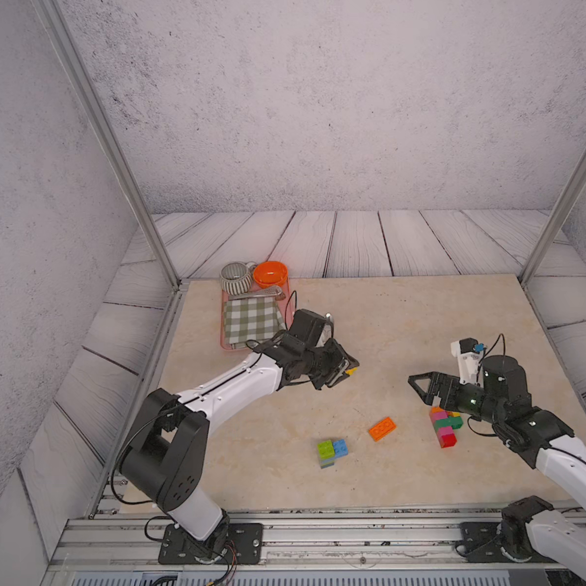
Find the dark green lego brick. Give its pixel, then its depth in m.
(451, 421), 0.891 m
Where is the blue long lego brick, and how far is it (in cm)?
(340, 446), 82.5 cm
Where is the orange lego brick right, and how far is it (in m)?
(382, 429), 0.902 m
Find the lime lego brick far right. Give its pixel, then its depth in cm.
(325, 448), 80.3 cm
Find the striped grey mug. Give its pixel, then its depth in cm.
(234, 276), 122.7 cm
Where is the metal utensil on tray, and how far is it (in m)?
(275, 292), 1.139 m
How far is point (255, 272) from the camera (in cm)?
118.7
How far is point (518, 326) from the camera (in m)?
1.11
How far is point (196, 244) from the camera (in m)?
1.17
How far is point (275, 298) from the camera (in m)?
1.17
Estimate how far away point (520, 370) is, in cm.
60.4
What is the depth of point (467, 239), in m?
1.17
